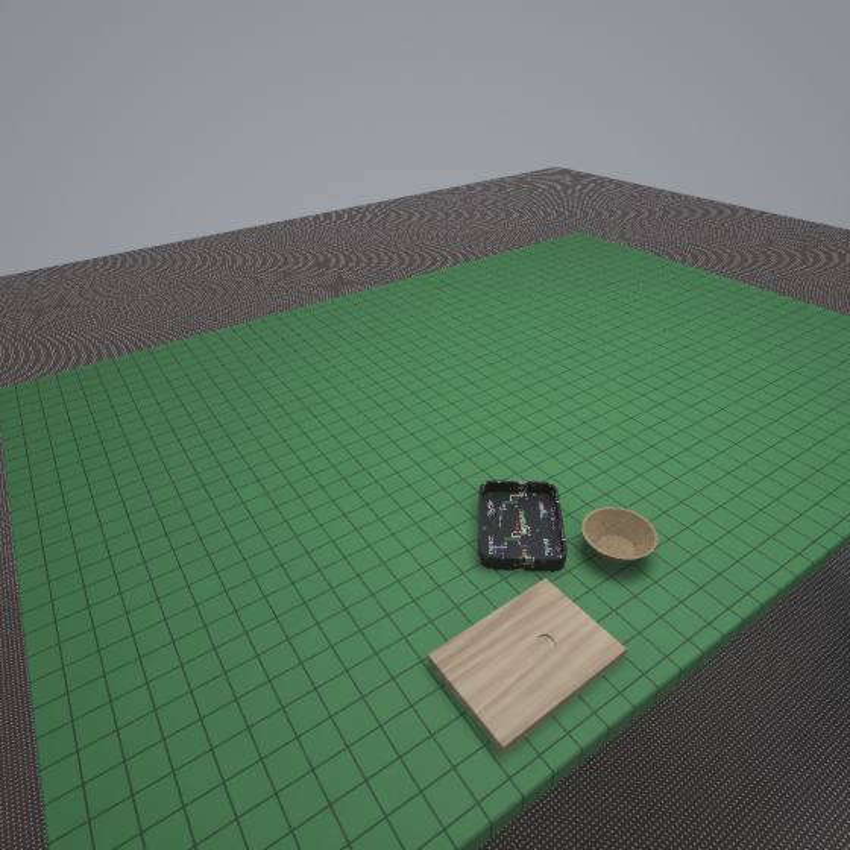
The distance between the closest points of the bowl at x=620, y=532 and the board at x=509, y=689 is 6.5 centimetres.
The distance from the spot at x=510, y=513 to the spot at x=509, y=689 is 24.4 centimetres.
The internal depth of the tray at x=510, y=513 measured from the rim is 1.6 centimetres.
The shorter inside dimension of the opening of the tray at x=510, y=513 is 9.2 centimetres.
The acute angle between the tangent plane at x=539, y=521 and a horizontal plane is 0 degrees.
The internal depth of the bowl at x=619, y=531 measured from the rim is 2.5 centimetres.
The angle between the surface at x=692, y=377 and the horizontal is 0 degrees.
